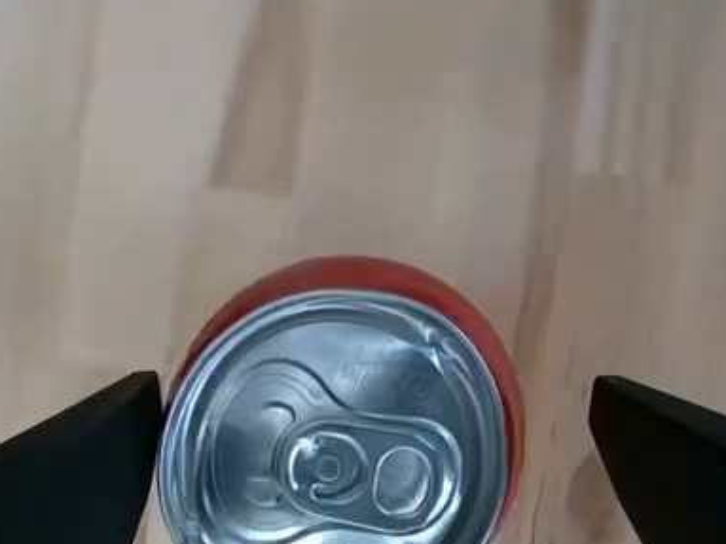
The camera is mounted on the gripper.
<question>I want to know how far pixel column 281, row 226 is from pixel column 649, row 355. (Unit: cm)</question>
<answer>Roughly 13.4 centimeters.</answer>
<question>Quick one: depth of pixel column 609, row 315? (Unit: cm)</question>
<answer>It's roughly 21.3 centimeters from the lens.</answer>
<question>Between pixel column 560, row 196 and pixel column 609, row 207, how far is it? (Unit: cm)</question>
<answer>Roughly 1.7 centimeters.</answer>
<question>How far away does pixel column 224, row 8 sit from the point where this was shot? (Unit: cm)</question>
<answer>It's 22.5 centimeters away.</answer>
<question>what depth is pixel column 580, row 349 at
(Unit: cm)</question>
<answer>I'd estimate 21.3 centimeters.</answer>
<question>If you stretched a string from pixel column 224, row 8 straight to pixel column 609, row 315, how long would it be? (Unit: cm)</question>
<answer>Roughly 17.5 centimeters in a straight line.</answer>
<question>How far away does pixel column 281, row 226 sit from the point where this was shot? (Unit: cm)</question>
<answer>Pixel column 281, row 226 sits about 22.0 centimeters away.</answer>
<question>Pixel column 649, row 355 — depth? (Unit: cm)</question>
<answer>Somewhere near 21.2 centimeters.</answer>
